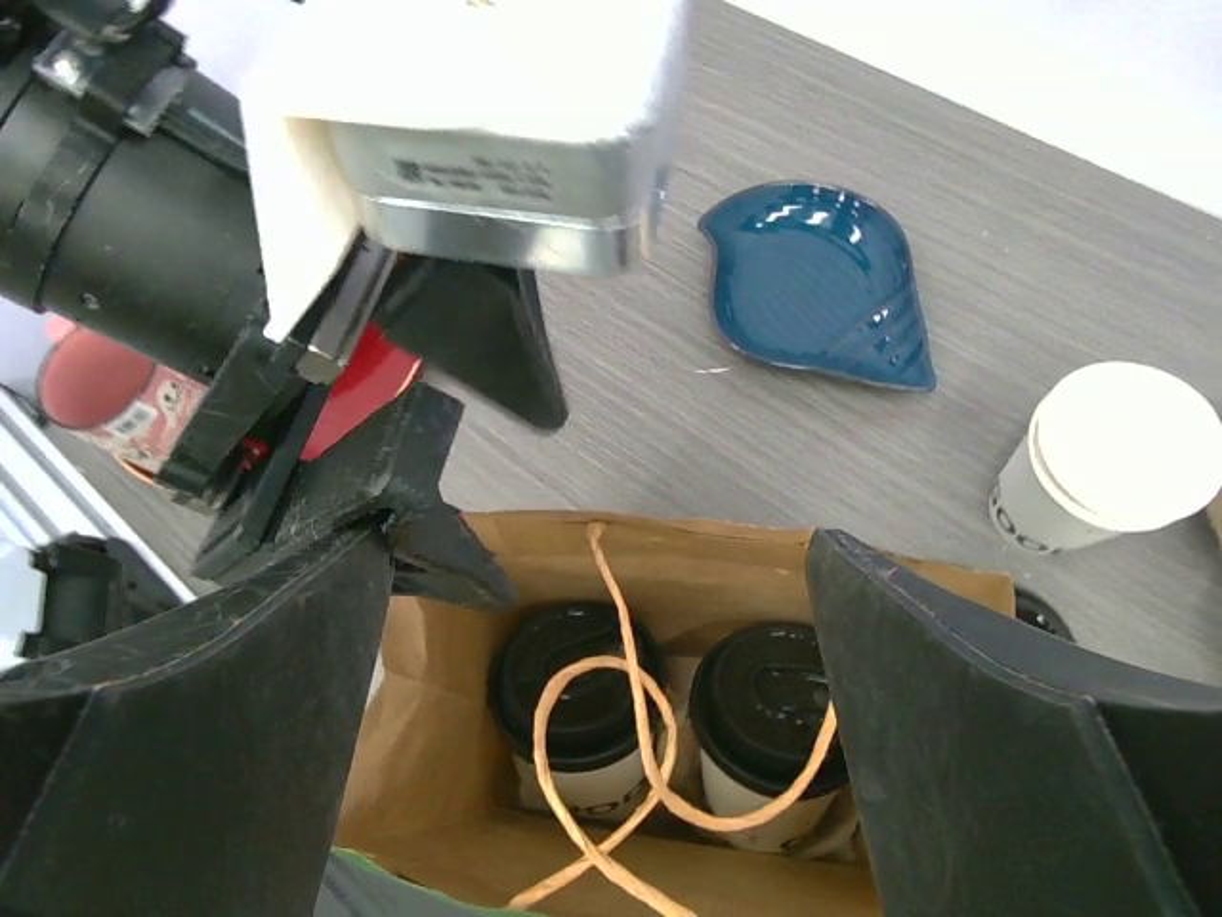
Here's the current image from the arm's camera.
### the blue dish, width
14.5 centimeters

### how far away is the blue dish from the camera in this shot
57.5 centimeters

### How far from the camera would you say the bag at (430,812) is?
31.7 centimeters

